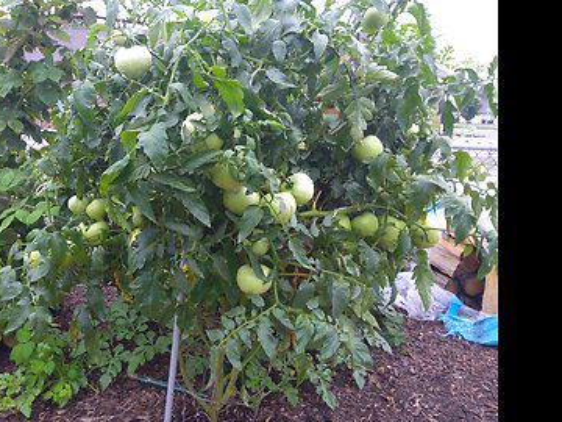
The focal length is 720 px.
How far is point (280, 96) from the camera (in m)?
1.21
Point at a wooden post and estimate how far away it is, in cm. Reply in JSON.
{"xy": [490, 293], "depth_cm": 222.9}
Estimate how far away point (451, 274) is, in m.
2.35
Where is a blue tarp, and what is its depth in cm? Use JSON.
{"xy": [470, 325], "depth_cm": 208.4}
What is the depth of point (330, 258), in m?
1.22
